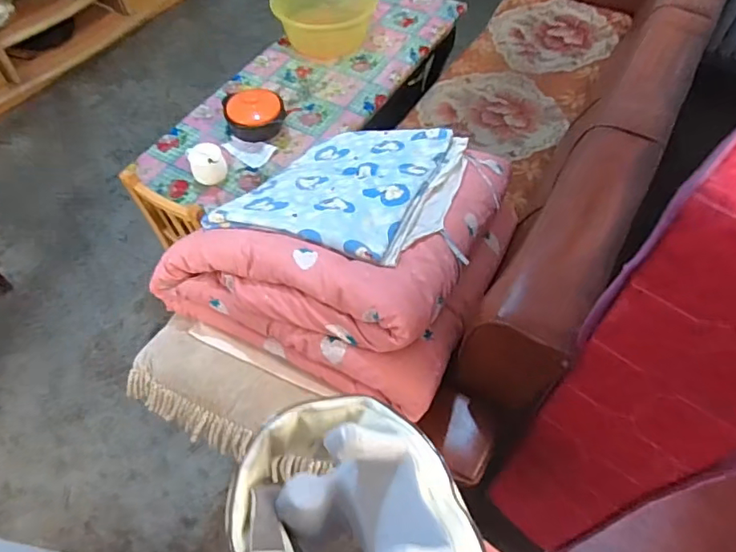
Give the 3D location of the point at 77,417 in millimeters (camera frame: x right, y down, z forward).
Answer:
(-887, 429, 1572)

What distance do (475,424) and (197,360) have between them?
505mm

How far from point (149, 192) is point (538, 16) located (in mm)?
1808

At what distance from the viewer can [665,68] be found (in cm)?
105.0

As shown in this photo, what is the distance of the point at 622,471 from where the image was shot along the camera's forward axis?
835mm

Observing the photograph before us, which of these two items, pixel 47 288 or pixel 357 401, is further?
pixel 47 288

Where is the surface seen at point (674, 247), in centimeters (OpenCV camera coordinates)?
(29.7, -2.8, 51.0)

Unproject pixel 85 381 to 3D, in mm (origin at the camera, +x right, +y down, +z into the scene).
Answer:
(-894, 333, 1627)

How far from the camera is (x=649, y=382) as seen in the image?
658 mm

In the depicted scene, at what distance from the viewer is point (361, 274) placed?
82.5 cm

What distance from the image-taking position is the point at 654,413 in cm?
69.1

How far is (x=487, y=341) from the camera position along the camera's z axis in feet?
2.523

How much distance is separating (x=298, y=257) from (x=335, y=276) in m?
0.071

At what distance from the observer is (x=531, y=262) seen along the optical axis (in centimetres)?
79.3

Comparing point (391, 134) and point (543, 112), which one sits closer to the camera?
point (391, 134)

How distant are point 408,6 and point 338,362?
1651 millimetres

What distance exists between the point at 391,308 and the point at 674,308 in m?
0.361

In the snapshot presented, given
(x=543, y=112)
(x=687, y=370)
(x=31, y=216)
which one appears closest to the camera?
(x=687, y=370)

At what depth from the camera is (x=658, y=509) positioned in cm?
144.2

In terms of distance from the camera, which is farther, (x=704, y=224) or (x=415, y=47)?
(x=415, y=47)

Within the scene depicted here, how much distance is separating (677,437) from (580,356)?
0.513 feet

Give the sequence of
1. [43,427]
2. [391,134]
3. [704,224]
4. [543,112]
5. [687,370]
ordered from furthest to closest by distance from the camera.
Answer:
1. [543,112]
2. [43,427]
3. [391,134]
4. [687,370]
5. [704,224]

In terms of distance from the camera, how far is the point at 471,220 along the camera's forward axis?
1.006 metres
